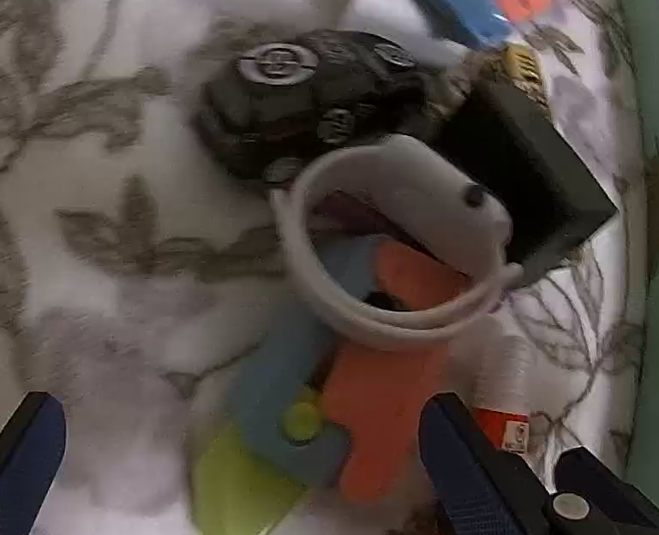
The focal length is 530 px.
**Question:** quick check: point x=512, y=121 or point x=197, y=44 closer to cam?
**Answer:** Point x=512, y=121.

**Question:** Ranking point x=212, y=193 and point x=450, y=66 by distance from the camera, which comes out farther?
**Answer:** Point x=450, y=66.

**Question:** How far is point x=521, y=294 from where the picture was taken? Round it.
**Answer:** About 18 cm.

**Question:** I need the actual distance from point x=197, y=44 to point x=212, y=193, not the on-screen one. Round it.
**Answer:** About 5 cm.

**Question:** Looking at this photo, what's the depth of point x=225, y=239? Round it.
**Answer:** About 15 cm.

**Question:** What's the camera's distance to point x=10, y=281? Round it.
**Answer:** About 13 cm.

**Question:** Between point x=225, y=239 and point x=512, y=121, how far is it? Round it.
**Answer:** About 9 cm.

